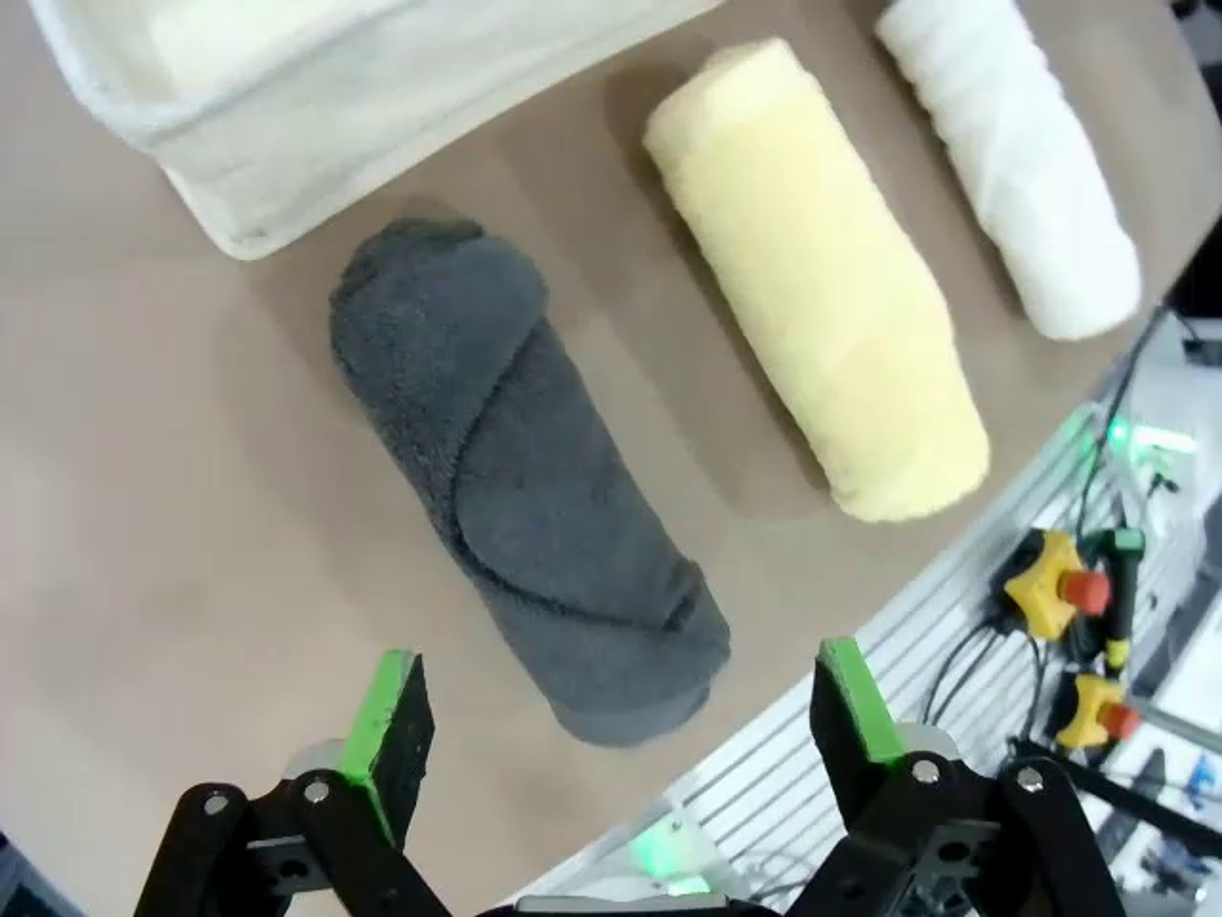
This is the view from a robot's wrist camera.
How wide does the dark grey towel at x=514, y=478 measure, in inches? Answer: about 2.7 in
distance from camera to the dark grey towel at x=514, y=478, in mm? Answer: about 224 mm
